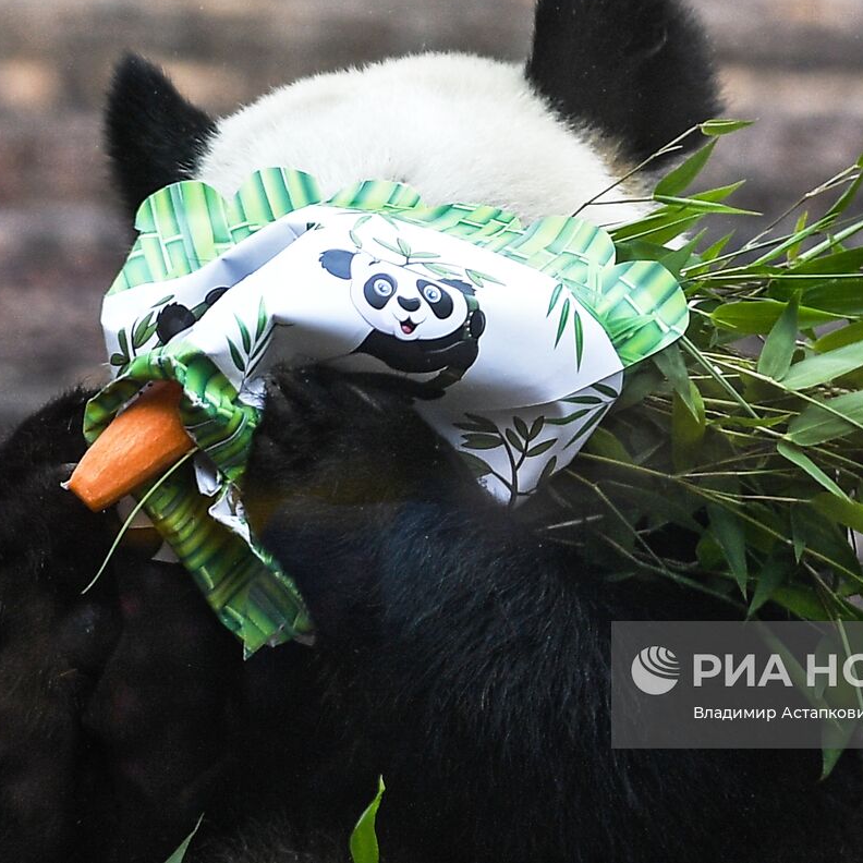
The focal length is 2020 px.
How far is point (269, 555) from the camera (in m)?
1.049
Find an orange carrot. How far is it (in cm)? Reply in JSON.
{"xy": [133, 447], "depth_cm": 98.9}
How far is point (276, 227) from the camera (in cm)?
101.5
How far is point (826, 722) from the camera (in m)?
1.101
